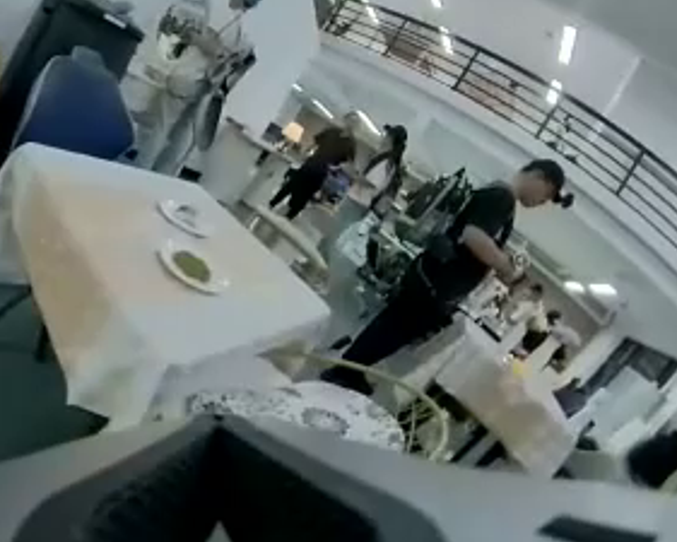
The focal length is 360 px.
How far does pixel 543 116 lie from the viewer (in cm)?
468.9

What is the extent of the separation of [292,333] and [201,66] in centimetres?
214.8

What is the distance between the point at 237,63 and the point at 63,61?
1709 millimetres

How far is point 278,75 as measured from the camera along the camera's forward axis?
351.4cm

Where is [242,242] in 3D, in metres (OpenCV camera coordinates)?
(-0.259, -0.078, 0.964)

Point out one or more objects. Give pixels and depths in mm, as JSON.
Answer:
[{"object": "table", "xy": [119, 297], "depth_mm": 435}]

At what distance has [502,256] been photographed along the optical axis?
1705mm

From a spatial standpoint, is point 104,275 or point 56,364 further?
point 56,364

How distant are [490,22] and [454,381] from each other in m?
5.496

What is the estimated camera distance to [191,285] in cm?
59.6

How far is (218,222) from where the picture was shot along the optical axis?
958 mm

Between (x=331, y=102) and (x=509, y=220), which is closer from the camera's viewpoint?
(x=509, y=220)

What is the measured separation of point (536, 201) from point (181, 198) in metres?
1.722

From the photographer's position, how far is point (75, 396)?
41.5 cm

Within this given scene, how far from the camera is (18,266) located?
680mm

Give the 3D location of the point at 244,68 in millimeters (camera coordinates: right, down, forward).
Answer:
(-604, -1459, 2311)

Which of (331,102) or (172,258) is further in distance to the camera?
(331,102)

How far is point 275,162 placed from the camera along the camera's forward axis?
3.934 metres
